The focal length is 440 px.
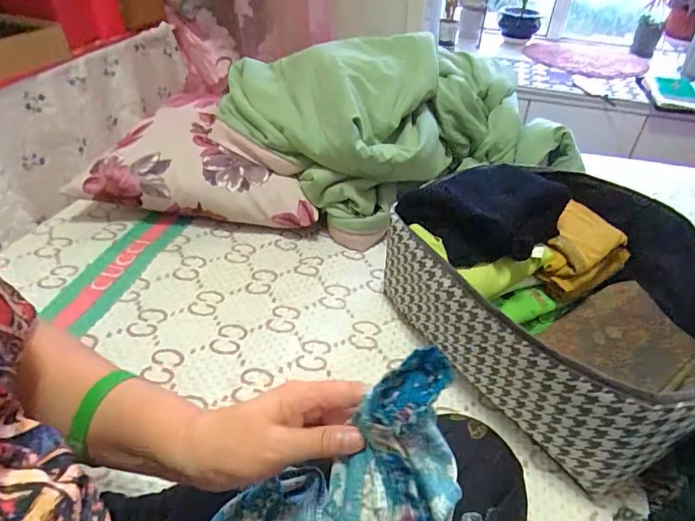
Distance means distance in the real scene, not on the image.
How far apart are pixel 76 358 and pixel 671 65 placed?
2.429 metres

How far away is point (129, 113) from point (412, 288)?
1198 millimetres

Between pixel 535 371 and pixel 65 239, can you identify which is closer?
pixel 535 371

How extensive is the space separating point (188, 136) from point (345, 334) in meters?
0.485

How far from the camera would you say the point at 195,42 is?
156.2 centimetres

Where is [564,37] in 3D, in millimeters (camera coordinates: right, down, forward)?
(1133, -1165, 2191)

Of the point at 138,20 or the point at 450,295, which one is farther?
the point at 138,20

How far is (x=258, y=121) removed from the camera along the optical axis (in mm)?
792

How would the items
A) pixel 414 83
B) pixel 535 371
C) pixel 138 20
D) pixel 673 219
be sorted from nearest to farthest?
pixel 535 371
pixel 673 219
pixel 414 83
pixel 138 20

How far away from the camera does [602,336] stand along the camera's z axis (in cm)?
58.7

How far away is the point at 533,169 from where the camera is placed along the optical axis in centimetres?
68.7

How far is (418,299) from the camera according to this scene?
0.584 meters

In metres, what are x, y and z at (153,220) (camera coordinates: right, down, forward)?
(-0.347, -0.072, 0.831)

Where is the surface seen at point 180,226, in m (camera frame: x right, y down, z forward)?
(-0.296, -0.060, 0.821)

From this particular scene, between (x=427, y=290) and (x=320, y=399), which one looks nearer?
(x=320, y=399)

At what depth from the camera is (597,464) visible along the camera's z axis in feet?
1.396

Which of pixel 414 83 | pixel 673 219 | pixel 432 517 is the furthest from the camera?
pixel 414 83

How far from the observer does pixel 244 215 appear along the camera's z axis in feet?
2.642

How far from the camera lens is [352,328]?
25.46 inches

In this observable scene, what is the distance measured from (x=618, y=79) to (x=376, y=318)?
1.636 metres

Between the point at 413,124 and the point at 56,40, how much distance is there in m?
0.983

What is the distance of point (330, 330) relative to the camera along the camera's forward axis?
0.642 metres

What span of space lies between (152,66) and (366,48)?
97.0 cm
